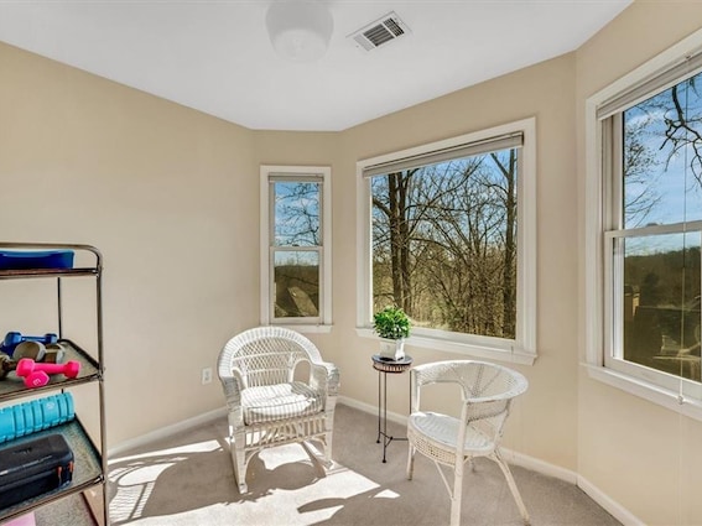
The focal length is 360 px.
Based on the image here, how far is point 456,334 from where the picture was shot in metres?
2.65

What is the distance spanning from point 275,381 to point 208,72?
2211 mm

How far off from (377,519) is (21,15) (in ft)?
9.96

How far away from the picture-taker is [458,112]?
8.30 feet

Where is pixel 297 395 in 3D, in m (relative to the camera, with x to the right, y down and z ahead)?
(-0.34, 0.84, 2.25)

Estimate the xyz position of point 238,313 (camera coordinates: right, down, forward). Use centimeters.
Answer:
(-97, 43, 301)

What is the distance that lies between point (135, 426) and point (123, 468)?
299mm

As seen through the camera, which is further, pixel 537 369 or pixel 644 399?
pixel 537 369

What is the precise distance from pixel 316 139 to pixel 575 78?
1.93 m

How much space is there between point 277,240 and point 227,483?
188cm

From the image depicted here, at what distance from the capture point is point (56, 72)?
2.02 metres

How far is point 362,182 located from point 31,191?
225 centimetres

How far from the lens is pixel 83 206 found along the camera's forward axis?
214 centimetres

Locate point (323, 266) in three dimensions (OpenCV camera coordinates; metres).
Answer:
(-0.25, 0.03, 3.22)

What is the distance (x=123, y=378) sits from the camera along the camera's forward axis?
7.62 feet

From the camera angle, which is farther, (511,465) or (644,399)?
(511,465)

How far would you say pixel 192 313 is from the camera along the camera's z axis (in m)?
2.71

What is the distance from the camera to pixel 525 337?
2.28 meters

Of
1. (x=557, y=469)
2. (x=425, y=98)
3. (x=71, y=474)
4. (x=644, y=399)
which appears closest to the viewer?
(x=71, y=474)

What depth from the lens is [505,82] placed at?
2318 mm

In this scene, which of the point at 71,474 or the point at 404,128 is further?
the point at 404,128

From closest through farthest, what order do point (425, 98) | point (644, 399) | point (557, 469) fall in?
point (644, 399) → point (557, 469) → point (425, 98)

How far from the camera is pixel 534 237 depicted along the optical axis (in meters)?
2.24
